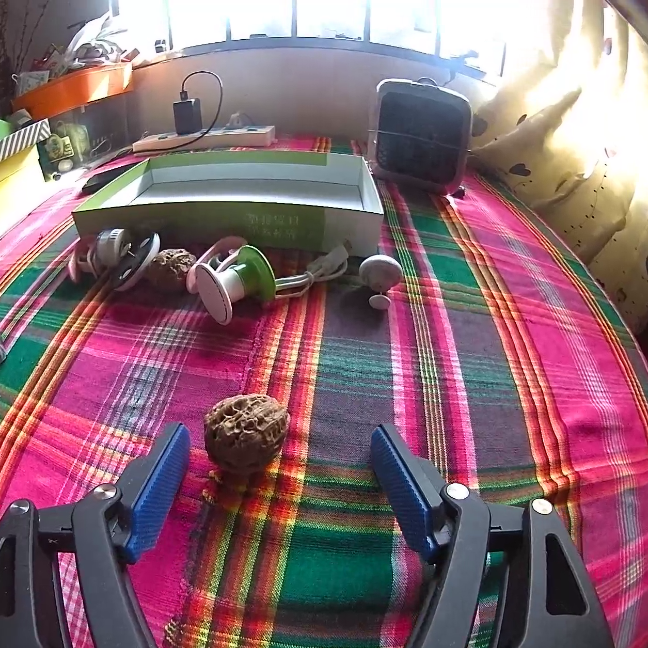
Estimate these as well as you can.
Question: From the camera's point of view, is the charger or the brown wrinkled walnut farther away?
Answer: charger

Question: Is the brown wrinkled walnut more than 1 centimeter wide, edge to edge? Yes or no?
Answer: yes

Question: Camera-to-small grey fan heater range in centimeters?
Answer: 26.1

